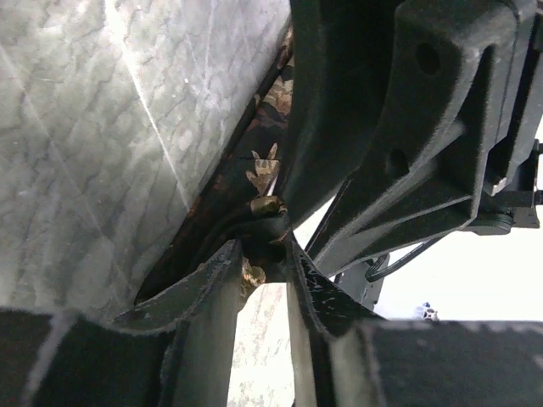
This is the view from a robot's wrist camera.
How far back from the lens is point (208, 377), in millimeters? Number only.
87

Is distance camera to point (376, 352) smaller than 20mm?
no

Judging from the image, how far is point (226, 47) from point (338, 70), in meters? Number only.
0.079

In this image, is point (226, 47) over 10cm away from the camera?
yes

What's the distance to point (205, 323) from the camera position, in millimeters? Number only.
82

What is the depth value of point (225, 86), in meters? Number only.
0.181

